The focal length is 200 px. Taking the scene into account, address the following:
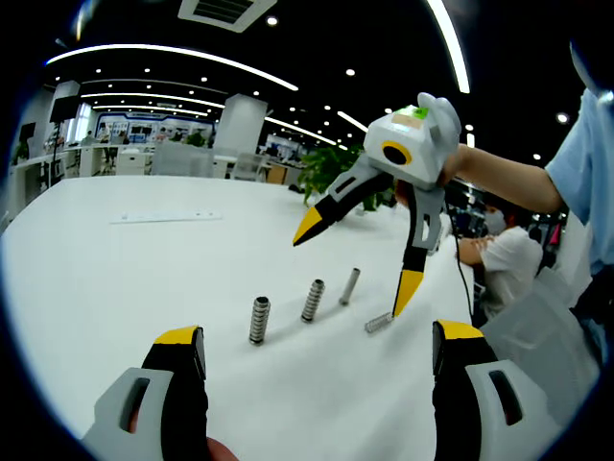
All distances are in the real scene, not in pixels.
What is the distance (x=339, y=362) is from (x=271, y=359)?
0.072 metres

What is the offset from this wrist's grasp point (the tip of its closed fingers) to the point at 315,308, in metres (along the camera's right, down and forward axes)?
(-0.004, 0.032, 0.117)

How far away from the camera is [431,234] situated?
17.1 centimetres

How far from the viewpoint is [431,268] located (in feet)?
1.783

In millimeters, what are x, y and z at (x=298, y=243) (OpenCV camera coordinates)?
(-19, 12, 235)

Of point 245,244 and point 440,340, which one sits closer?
point 440,340

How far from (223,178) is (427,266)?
2641mm

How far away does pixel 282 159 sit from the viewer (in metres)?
5.619

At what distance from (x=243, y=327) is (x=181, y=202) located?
18.81 inches

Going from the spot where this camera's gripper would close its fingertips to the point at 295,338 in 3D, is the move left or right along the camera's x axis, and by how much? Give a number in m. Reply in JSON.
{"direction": "left", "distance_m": 0.026}

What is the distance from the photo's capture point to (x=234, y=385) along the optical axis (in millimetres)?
128

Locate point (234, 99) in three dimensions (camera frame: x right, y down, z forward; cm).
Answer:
(-213.8, -354.3, 423.8)

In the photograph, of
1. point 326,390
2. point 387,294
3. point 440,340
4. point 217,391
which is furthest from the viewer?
point 387,294

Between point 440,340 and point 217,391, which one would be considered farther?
point 217,391

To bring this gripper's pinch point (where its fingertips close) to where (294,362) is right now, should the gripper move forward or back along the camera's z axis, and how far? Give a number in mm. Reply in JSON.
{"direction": "forward", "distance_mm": 57}

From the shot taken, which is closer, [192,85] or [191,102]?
[192,85]

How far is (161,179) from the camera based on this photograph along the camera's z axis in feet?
2.284

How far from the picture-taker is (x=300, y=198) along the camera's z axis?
101.6 centimetres

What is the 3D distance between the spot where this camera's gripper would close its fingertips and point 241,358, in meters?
0.105

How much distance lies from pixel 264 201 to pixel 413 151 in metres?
0.690

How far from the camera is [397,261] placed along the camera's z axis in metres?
0.528

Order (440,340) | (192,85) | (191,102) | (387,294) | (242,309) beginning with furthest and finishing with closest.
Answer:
(191,102) > (192,85) > (387,294) > (242,309) > (440,340)

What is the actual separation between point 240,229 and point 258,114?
5629 mm

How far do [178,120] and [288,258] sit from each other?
656.4 centimetres

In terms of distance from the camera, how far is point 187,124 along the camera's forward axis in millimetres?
4568

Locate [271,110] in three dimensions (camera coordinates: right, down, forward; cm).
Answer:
(-133.8, -369.5, 526.3)

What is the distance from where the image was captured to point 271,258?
36.4 cm
